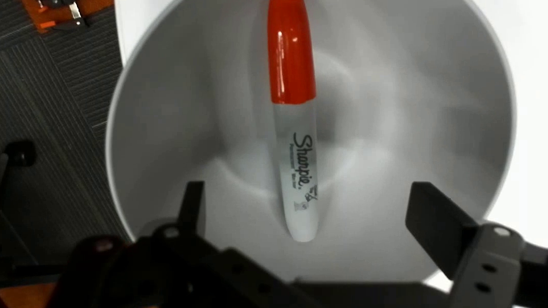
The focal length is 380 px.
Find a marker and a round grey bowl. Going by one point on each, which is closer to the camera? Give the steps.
Marker: pixel (290, 39), depth ≈ 17.2 cm
Round grey bowl: pixel (415, 101), depth ≈ 19.5 cm
Compare the depths: 17.2 < 19.5
Closer: marker
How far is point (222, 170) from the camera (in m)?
0.219
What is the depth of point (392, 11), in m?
0.166
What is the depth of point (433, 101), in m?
0.187
